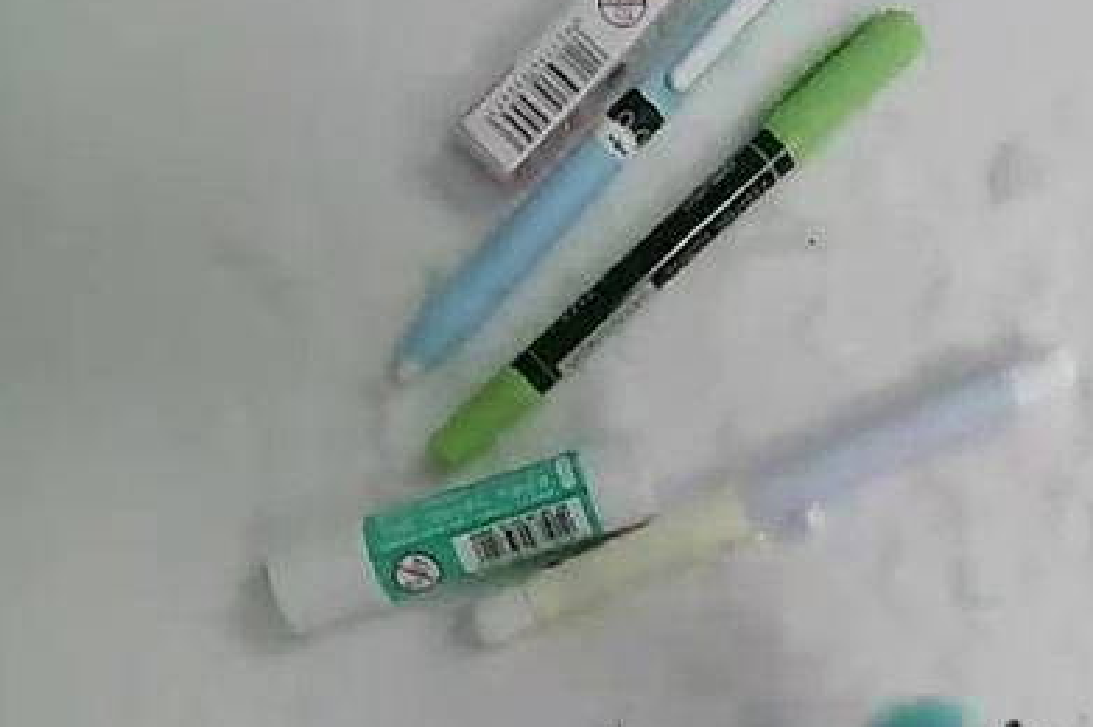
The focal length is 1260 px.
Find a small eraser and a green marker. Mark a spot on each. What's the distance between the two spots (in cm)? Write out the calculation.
Small eraser: at (571, 71), depth ≈ 27.0 cm
Green marker: at (840, 85), depth ≈ 27.5 cm
Offset across the image ≈ 5.8 cm
Depth offset = 27.5 - 27.0 = 0.5 cm
Straight-line distance = √(offset across the image² + depth offset²) = √(5.8² + 0.5²) = 5.8 cm
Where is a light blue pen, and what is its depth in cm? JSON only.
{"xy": [465, 300], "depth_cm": 27.5}
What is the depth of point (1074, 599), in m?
0.28
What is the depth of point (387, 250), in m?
0.28
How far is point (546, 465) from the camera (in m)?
0.27
